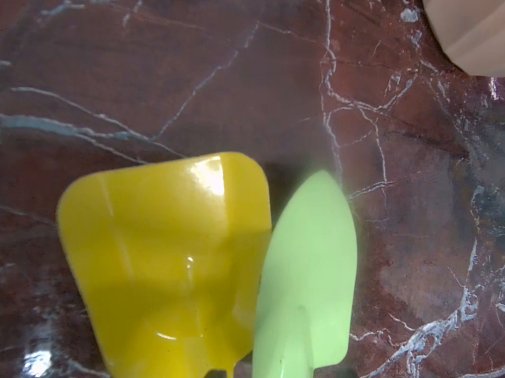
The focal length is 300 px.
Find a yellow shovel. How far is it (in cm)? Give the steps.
Pixel: (165, 228)
Edge pixels: (81, 293), (261, 264)
Size in the image = sqrt((261 - 81)^2 + (293 - 264)^2) = 182 px
Real size ≈ 6.3 cm
Distance = focal length * real size / size in the image = 300 * 6.3 / 182 = 10.4 cm
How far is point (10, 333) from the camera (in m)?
0.106
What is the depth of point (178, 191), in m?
0.107
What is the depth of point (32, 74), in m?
0.104
